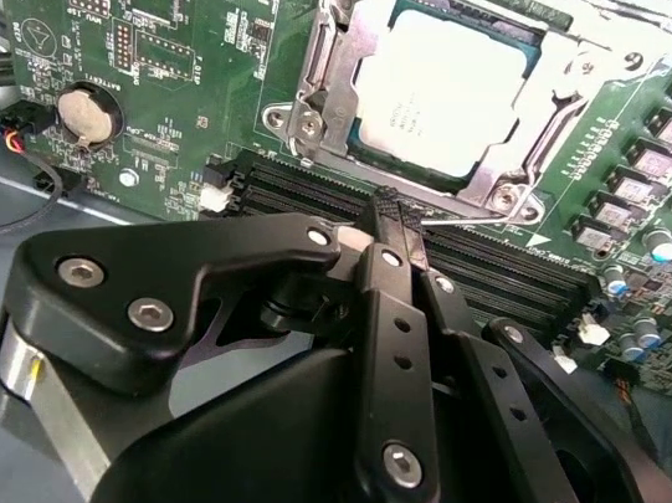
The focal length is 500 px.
> Please tell me the depth of pixel (441, 234) as seen from the camera. (Unit: millimeters)
183 mm
> What's the range from the camera to pixel (158, 56)? (Unit: millimeters)
164 mm
> Give a pixel on the motherboard, and its distance along the optical axis in millimeters.
(163, 63), 166 mm
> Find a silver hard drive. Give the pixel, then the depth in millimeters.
can't see any silver hard drive
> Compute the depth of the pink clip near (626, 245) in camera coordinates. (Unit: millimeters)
pink clip not visible
